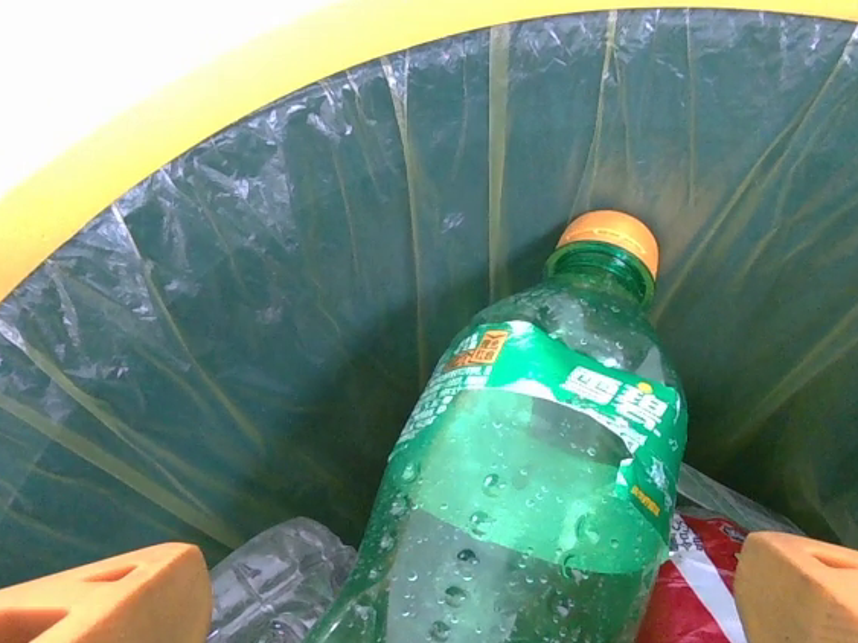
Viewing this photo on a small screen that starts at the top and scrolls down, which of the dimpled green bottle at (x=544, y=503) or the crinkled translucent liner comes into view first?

the crinkled translucent liner

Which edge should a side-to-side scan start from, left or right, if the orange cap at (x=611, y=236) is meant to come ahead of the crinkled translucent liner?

right

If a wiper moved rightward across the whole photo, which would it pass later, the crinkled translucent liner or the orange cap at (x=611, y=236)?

the orange cap

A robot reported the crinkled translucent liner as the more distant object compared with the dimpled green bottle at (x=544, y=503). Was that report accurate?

yes

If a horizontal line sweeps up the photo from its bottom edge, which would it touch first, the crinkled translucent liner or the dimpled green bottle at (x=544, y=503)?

the dimpled green bottle

